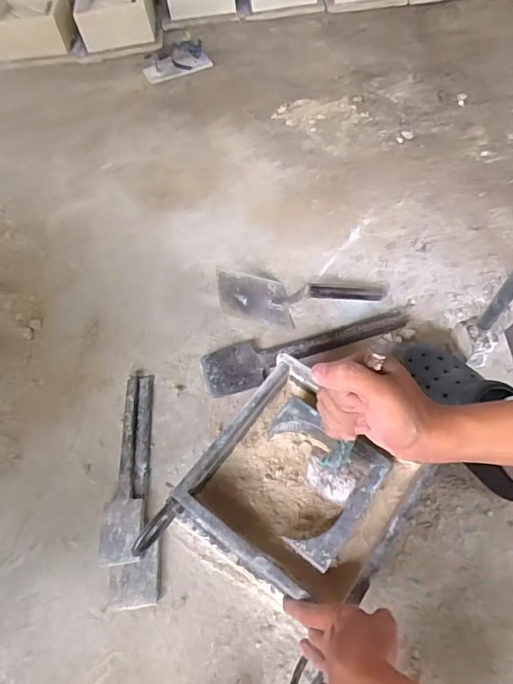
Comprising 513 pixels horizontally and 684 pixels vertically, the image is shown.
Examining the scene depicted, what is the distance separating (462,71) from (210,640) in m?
1.399

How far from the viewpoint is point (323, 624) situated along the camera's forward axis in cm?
45.7

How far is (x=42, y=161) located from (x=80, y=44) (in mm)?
483

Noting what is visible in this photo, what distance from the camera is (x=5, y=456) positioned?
2.398 feet

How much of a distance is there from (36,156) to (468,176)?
973 millimetres

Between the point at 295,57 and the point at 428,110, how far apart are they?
1.346ft

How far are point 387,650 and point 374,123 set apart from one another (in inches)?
42.10

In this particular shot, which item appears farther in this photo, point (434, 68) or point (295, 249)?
point (434, 68)

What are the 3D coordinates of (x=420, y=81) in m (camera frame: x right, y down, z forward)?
(0.426, -0.677, 1.203)

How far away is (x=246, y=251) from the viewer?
0.887 meters

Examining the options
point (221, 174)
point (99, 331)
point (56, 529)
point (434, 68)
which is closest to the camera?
point (56, 529)

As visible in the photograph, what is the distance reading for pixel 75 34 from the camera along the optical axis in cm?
132.6

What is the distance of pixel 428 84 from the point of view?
1.195 meters

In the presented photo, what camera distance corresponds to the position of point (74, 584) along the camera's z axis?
0.622 m

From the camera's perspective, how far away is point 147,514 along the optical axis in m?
0.655

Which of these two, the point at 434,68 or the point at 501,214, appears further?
the point at 434,68

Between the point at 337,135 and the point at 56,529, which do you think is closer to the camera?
the point at 56,529

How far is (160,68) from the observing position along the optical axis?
1238mm

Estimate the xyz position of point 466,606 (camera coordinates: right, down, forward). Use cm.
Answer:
(25.9, 32.6, 57.1)

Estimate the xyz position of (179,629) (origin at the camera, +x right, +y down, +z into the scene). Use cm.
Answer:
(-9.4, 35.6, 58.8)

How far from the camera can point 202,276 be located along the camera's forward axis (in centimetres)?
85.7

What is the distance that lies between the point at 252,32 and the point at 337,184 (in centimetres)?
67.2

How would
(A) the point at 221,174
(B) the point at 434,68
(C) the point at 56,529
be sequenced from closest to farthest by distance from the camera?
(C) the point at 56,529 → (A) the point at 221,174 → (B) the point at 434,68
